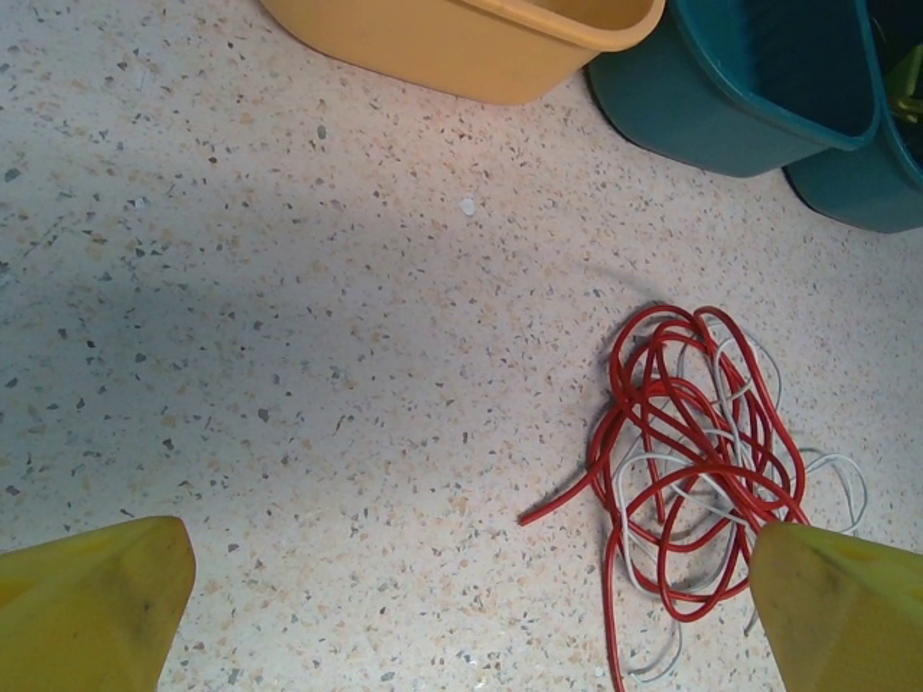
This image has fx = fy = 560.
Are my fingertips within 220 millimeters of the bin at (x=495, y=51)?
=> yes
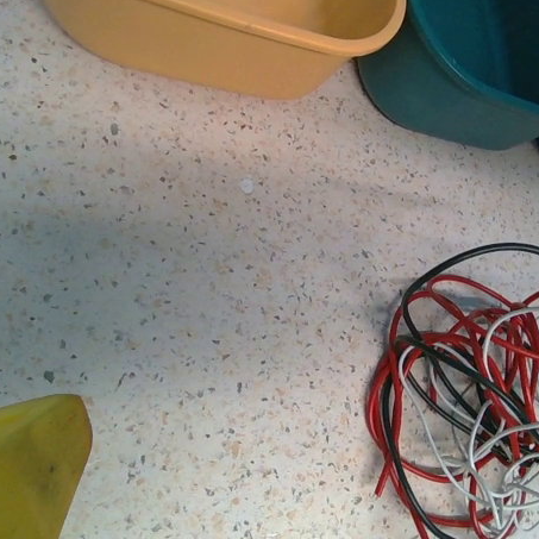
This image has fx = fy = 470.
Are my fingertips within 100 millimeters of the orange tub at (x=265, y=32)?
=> no
